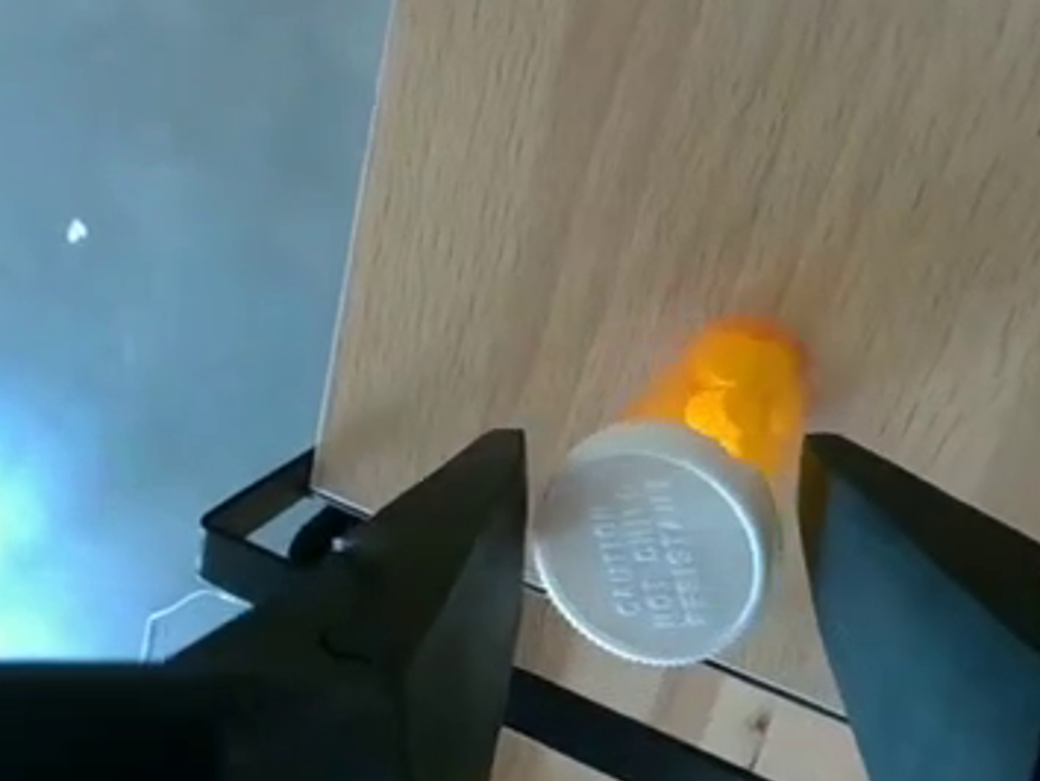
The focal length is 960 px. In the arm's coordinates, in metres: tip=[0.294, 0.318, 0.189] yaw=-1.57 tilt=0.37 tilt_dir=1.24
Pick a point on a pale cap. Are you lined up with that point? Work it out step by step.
Pale cap: at (656, 547)
Going straight down, the gripper lands at: (681, 479)
Gap right in the image ~ 0.000 m
Gap up in the image ~ -0.004 m
Image right, in the arm's axes = (cos(yaw), sin(yaw)) = (cos(-1.57), sin(-1.57)) = (0.001, -1.000)
Image up, in the arm's axes = (-sin(yaw), cos(yaw)) = (1.000, 0.001)
Move = gap right * image right + gap up * image up = 0.000 * (0.001, -1.000) + (-0.004) * (1.000, 0.001) = (-0.004, 0.000) m
Target = tip + move = (0.294, 0.318) + (-0.004, 0.000) = (0.290, 0.318) m
Distance to move = sqrt((-0.004)**2 + 0.000**2) = 0.004 m
Lined up (within 0.02 m)? 0.004 < 0.02, so yes
